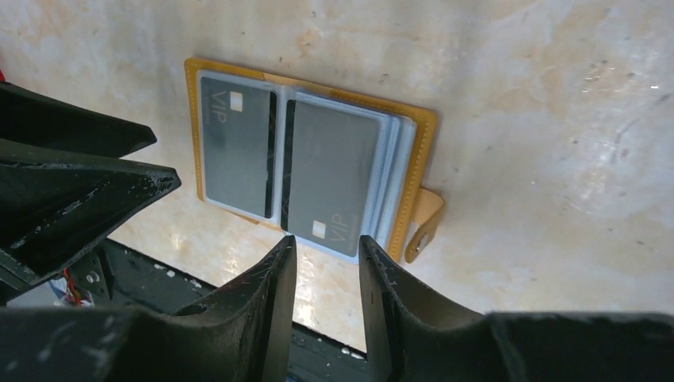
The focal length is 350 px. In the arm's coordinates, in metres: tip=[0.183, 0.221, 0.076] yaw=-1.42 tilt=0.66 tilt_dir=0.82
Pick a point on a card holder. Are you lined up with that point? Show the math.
Card holder: at (312, 150)
Going straight down, the gripper lands at: (368, 201)
Error right in the picture ≈ -0.033 m
Error up in the picture ≈ 0.026 m
Picture right, in the arm's axes = (cos(yaw), sin(yaw)) = (cos(-1.42), sin(-1.42)) = (0.150, -0.989)
Picture up, in the arm's axes = (-sin(yaw), cos(yaw)) = (0.989, 0.150)
Move = error right × picture right + error up × picture up = -0.033 × (0.150, -0.989) + 0.026 × (0.989, 0.150) = (0.021, 0.037) m
Target = tip + move = (0.183, 0.221) + (0.021, 0.037) = (0.204, 0.258) m
Length of the move = √(0.021² + 0.037²) = 0.043 m
Lined up (within 0.02 m)? 0.043 ≥ 0.02, so no
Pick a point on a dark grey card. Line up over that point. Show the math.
Dark grey card: at (331, 135)
Going straight down, the gripper lands at: (368, 201)
Error right in the picture ≈ -0.022 m
Error up in the picture ≈ 0.036 m
Picture right, in the arm's axes = (cos(yaw), sin(yaw)) = (cos(-1.42), sin(-1.42)) = (0.150, -0.989)
Picture up, in the arm's axes = (-sin(yaw), cos(yaw)) = (0.989, 0.150)
Move = error right × picture right + error up × picture up = -0.022 × (0.150, -0.989) + 0.036 × (0.989, 0.150) = (0.032, 0.027) m
Target = tip + move = (0.183, 0.221) + (0.032, 0.027) = (0.215, 0.248) m
Length of the move = √(0.032² + 0.027²) = 0.042 m
Lined up before the move (within 0.02 m)? 0.042 ≥ 0.02, so no
